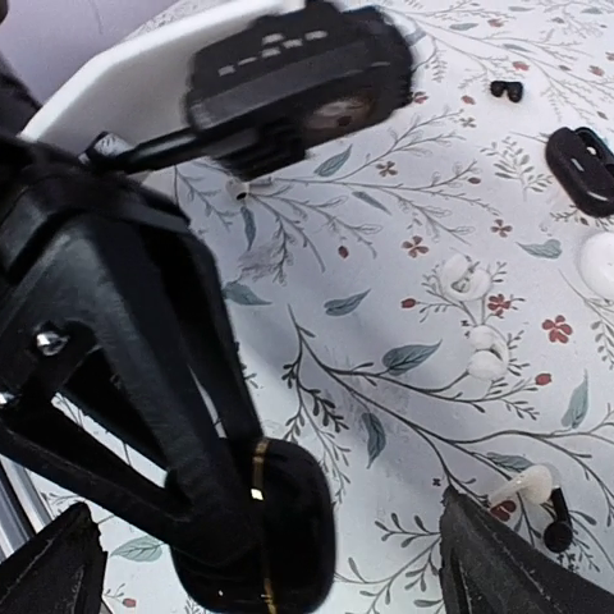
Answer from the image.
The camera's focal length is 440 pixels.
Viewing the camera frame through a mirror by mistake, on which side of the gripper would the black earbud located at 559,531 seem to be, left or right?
Left.

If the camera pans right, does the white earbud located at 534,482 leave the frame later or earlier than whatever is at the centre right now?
Later.

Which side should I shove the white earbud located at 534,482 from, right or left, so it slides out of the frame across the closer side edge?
Left.

